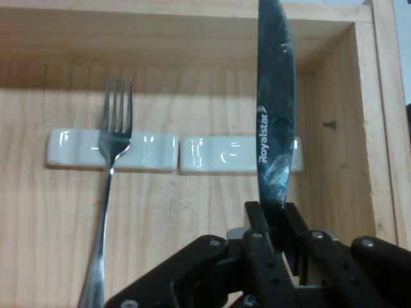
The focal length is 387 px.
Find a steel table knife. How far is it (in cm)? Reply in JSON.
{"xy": [275, 115], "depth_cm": 17.1}
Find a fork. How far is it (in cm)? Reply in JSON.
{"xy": [108, 187], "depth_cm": 34.3}
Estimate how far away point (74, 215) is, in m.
0.345
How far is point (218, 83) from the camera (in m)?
0.386
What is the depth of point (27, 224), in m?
0.340
